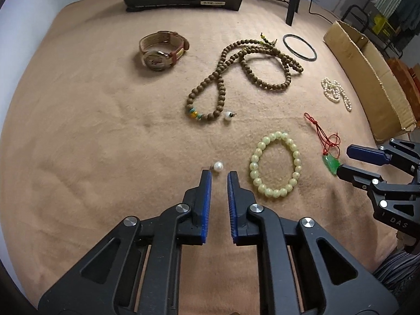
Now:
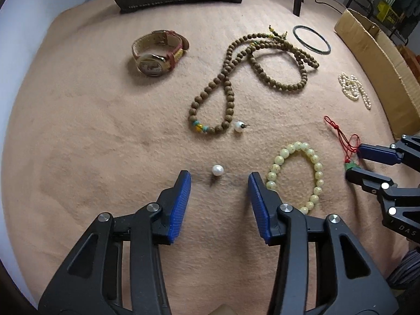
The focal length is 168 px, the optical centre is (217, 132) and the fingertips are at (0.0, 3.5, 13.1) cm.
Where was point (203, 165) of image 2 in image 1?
[196, 144]
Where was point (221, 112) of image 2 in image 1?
[213, 103]
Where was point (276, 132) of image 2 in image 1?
[259, 122]
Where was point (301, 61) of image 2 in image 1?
[287, 66]
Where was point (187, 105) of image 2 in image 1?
[185, 96]
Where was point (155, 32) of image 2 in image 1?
[160, 32]
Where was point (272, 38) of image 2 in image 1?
[262, 44]
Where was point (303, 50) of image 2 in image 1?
[289, 56]
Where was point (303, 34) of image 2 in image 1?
[292, 42]
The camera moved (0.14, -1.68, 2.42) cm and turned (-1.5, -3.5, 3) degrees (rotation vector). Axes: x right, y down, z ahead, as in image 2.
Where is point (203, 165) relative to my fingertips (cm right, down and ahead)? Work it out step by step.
Same point in image 1: (196, 144)
Lens distortion: small
Corrected for the turn = (196, 144) rotated by (1.5, 3.5, -3) degrees = (207, 140)
Disparity in y = 140 − 165 = -25 px
Pixels from centre = 140 − 132 = 8 px
Depth = (focal length × move down − pixels from centre × move ahead) ÷ disparity = (168 × (-1.68) − 8 × 2.42) ÷ (-25) = (-282.24 − 19.36) ÷ (-25) = -301.6 ÷ (-25) = 12.1 cm
Right of the camera = (x − centre x) × depth ÷ focal length = (203 − 217) × 12.1 ÷ 168 = -1.0 cm
Down from the camera = (y − centre y) × depth ÷ focal length = (165 − 132) × 12.1 ÷ 168 = 2.4 cm
From the fingertips = (right, down, depth) − fingertips = (-1.0, 2.4, 12.1) − (0.0, 3.5, 13.1) = (-1.0, -1.1, -1.0) cm
Between the fingers? maybe
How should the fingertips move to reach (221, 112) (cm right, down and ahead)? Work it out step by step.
Same point in image 1: (213, 103)
Lens distortion: small
Corrected for the turn = (213, 103) rotated by (1.5, 3.5, -3) degrees = (222, 98)
Disparity in y = 98 − 112 = -14 px
Pixels from centre = 98 − 132 = -34 px
Depth = (focal length × move down − pixels from centre × move ahead) ÷ disparity = (168 × (-1.68) − (-34) × 2.42) ÷ (-14) = (-282.24 − (-82.28)) ÷ (-14) = -199.96 ÷ (-14) = 14.3 cm
Right of the camera = (x − centre x) × depth ÷ focal length = (221 − 217) × 14.3 ÷ 168 = 0.3 cm
Down from the camera = (y − centre y) × depth ÷ focal length = (112 − 132) × 14.3 ÷ 168 = -1.7 cm
From the fingertips = (right, down, depth) − fingertips = (0.3, -1.7, 14.3) − (0.0, 3.5, 13.1) = (0.3, -5.2, 1.2) cm
Between the fingers? no
